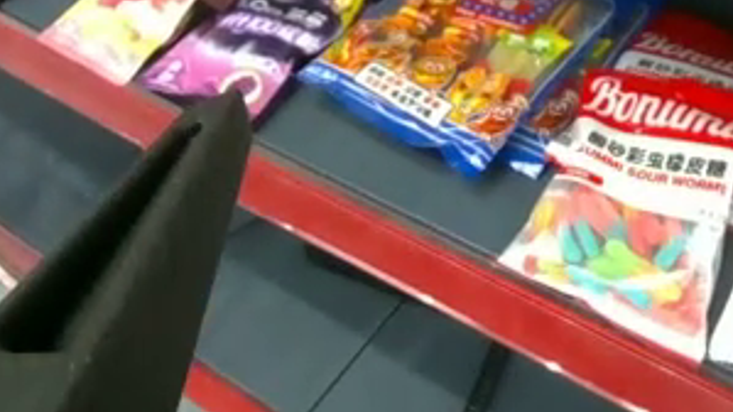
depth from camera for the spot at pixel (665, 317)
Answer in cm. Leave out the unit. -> 42.7
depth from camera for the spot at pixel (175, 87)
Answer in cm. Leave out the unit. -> 62.3
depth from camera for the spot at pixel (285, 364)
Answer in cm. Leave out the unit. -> 95.1
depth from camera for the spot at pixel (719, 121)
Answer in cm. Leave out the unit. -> 46.2
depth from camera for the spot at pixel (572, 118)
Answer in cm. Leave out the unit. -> 54.1
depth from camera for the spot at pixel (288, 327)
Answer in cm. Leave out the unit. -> 97.8
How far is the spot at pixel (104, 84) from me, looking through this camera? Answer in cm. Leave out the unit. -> 66.6
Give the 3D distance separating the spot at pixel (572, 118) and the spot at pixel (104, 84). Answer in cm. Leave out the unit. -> 36.7
